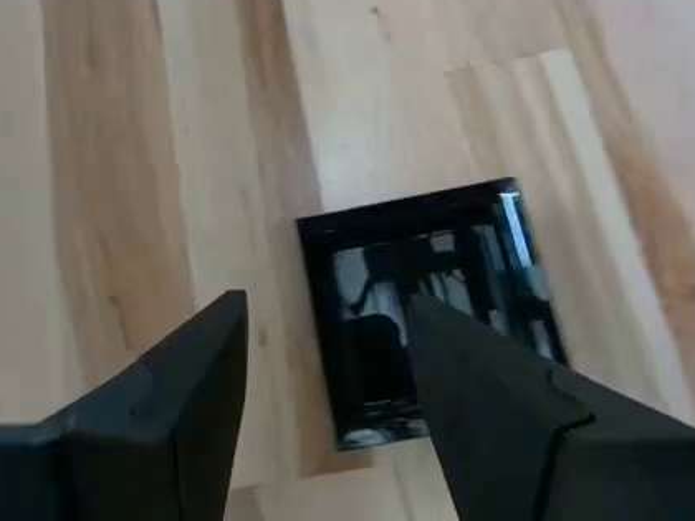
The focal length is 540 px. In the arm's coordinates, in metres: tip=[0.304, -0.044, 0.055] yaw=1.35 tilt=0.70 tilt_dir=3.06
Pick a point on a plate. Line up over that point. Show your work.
Plate: pixel (374, 329)
Going straight down, the gripper lands at: (343, 346)
Offset right in the image ≈ 0.008 m
Offset up in the image ≈ 0.004 m
Image right, in the arm's axes = (cos(yaw), sin(yaw)) = (cos(1.35), sin(1.35)) = (0.219, 0.976)
Image up, in the arm's axes = (-sin(yaw), cos(yaw)) = (-0.976, 0.219)
Move = offset right * image right + offset up * image up = 0.008 * (0.219, 0.976) + 0.004 * (-0.976, 0.219) = (-0.002, 0.009) m
Goal = tip + move = (0.304, -0.044) + (-0.002, 0.009) = (0.302, -0.035) m
Length of the move = sqrt((-0.002)^2 + 0.009^2) = 0.009 m
Lined up before the move (within 0.02 m)? 0.009 < 0.02, so yes
